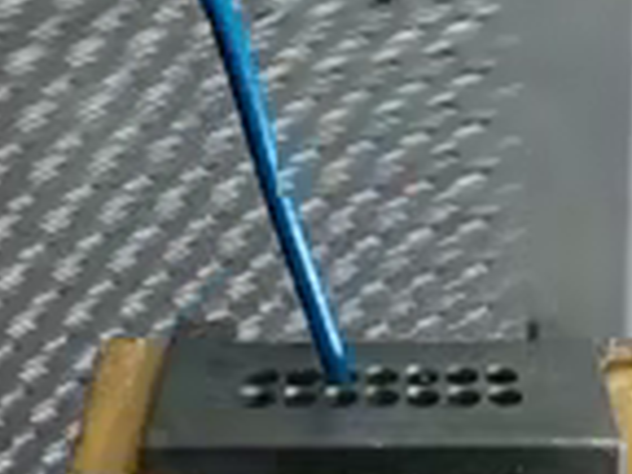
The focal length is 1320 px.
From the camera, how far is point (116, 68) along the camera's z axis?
17.52 inches

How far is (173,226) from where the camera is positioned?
47.8cm

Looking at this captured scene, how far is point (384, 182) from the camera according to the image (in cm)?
48.0

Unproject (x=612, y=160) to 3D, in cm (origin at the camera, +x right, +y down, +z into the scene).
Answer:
(11.1, -2.9, 48.9)

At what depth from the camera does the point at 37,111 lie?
17.68 inches

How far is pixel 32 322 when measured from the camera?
0.490m

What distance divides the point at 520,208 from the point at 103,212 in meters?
0.154

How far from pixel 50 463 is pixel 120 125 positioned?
0.482 feet

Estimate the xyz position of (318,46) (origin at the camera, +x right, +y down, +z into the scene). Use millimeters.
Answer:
(1, -65, 450)

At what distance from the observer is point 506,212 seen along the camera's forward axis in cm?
49.5

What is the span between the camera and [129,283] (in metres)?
0.487

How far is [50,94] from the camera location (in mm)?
447

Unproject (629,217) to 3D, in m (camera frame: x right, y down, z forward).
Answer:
(0.120, -0.008, 0.502)

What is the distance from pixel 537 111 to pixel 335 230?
86mm

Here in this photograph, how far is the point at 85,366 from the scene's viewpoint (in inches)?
19.77

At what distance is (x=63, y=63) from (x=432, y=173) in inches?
5.40

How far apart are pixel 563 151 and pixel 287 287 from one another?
0.115 meters
